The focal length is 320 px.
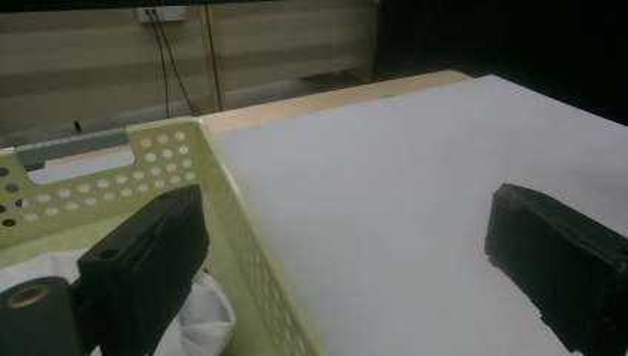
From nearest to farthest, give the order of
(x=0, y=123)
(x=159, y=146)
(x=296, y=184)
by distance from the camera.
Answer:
(x=159, y=146), (x=296, y=184), (x=0, y=123)

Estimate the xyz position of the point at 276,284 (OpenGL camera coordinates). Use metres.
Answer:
(-0.020, -0.056, -0.170)

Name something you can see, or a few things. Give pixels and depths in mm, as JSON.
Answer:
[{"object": "cloth", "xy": [208, 312], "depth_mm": 200}, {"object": "basket", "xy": [169, 149], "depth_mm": 309}]

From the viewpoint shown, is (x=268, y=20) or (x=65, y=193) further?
(x=268, y=20)

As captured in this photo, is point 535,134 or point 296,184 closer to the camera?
point 296,184

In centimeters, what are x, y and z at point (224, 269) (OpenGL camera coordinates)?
(-7.5, -7.5, -26.7)

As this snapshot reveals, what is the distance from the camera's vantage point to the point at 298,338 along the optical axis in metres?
0.156

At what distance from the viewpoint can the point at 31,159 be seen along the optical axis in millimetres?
257

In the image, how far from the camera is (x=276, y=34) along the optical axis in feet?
5.123

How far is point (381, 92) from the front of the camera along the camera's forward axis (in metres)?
0.625

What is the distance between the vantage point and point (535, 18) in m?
1.089

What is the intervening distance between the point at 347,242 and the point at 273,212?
3.15 inches

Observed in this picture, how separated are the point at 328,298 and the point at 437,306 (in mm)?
85

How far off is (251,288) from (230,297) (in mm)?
20

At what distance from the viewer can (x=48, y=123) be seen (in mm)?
1193

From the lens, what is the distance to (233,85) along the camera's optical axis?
1.571 meters

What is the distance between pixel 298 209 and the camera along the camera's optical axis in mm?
328

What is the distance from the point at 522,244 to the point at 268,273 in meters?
0.133
